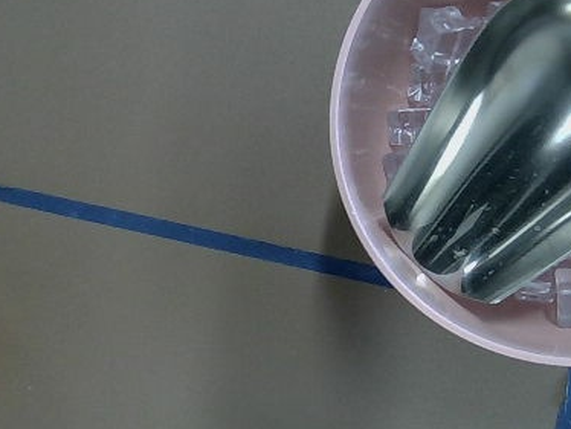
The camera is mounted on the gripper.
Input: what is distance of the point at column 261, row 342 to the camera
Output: approx. 39.1 cm
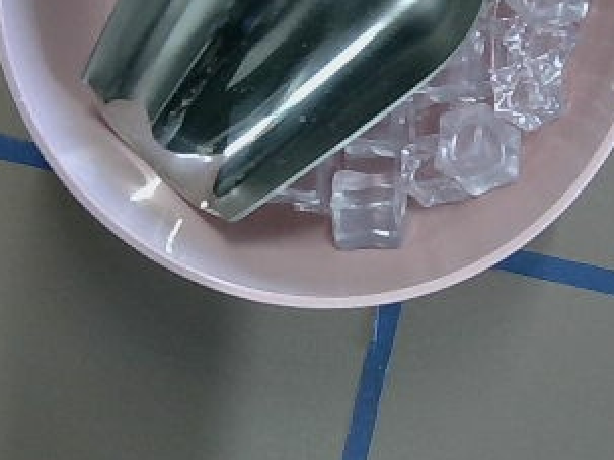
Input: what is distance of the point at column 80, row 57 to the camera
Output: approx. 32.1 cm
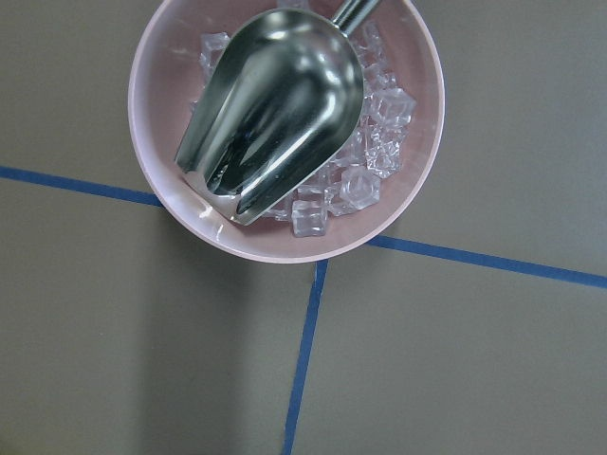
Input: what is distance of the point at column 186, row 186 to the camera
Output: approx. 32.0 cm
